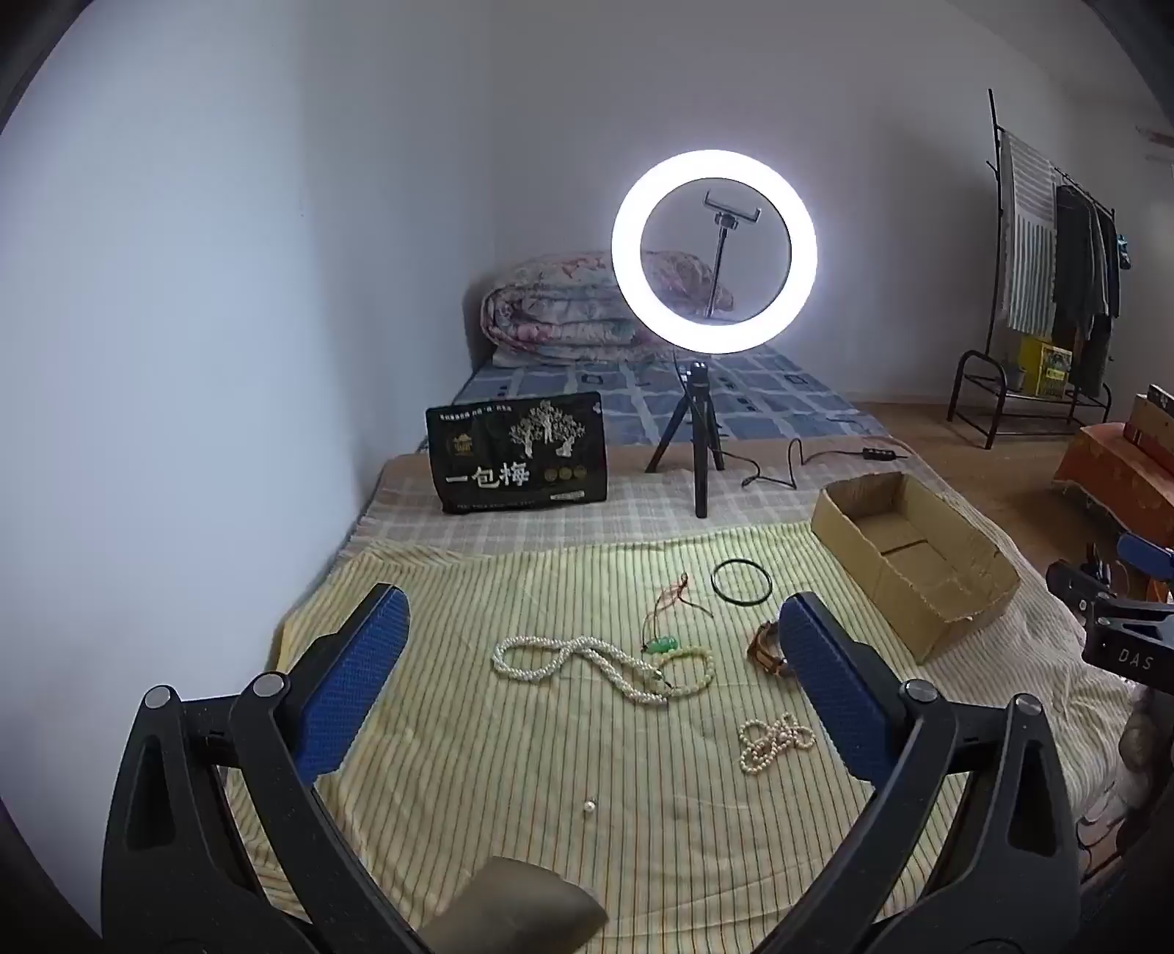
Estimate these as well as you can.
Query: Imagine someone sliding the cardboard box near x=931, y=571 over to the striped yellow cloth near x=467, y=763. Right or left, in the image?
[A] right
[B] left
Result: B
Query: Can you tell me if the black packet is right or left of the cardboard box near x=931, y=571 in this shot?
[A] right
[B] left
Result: B
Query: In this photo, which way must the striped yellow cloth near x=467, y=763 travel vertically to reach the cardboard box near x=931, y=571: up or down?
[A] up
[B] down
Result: A
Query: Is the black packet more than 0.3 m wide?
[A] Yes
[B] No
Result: B
